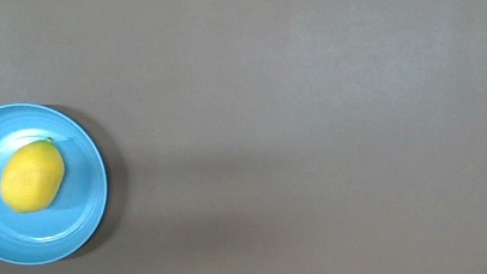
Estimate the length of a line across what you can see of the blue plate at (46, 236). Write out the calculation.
Physical size ≈ 19.5 cm
Edge pixels: (25, 103), (25, 263)
Size in pixels = 263 - 103 = 160 px
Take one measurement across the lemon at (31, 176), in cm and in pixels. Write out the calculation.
Physical size ≈ 7.1 cm
Edge pixels: (18, 150), (46, 206)
Size in pixels = √((46 - 18)² + (206 - 150)²) = 63 px
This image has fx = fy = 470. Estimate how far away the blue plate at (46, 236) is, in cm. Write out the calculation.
Depth = focal length × physical size / size in pixels = 470 × 19.5 / 160 = 57.3 cm
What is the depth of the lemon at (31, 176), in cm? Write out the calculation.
Depth = focal length × physical size / size in pixels = 470 × 7.1 / 63 = 53.0 cm
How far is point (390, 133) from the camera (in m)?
0.575
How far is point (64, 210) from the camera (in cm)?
57.4
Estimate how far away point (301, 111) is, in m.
0.573
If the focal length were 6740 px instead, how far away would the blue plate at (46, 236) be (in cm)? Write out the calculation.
Depth = focal length × physical size / size in pixels = 6740 × 19.5 / 160 = 821.4 cm
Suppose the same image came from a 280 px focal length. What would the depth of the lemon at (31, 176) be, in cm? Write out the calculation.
Depth = focal length × physical size / size in pixels = 280 × 7.1 / 63 = 31.6 cm
